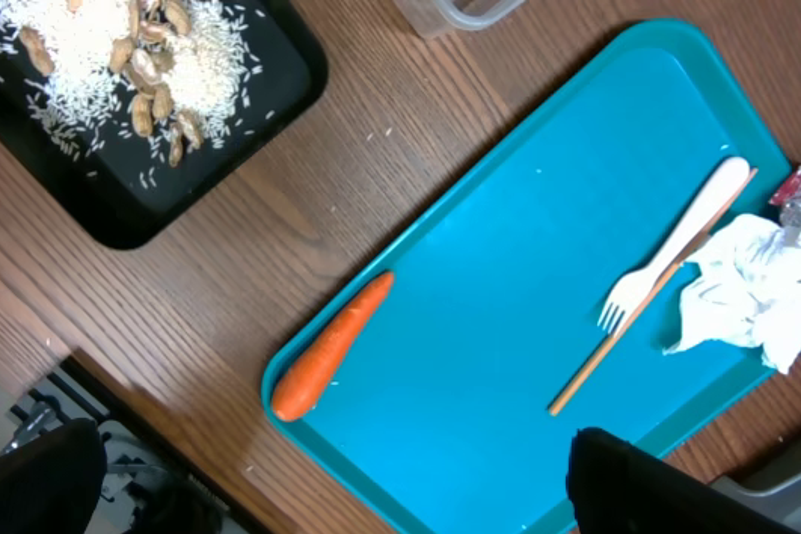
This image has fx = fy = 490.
In image coordinates, must the black tray at (122, 210) move up or down to reach the carrot? -> down
What horizontal direction in the frame should the black tray at (122, 210) be shifted so that it lines up with the gripper? -> right
Compared to the black tray at (122, 210), is the carrot more to the left or to the right in this photo? -> right
Would the gripper's fingertips be short of the black tray at (122, 210) after a 56 centimetres push forward? -> nope
